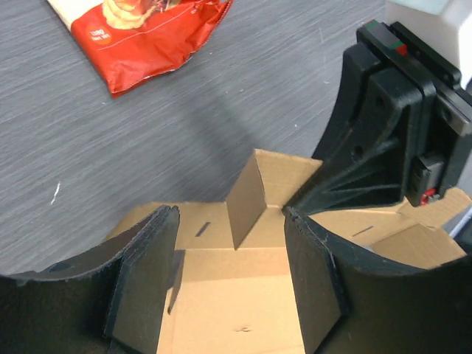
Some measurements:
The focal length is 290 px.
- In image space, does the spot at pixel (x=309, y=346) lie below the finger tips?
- yes
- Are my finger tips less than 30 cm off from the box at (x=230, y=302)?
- yes
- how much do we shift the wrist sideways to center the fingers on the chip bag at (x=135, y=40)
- left: 11.3 cm
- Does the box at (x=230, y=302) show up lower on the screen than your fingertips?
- yes
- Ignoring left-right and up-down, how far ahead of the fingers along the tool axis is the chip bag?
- 25.9 cm
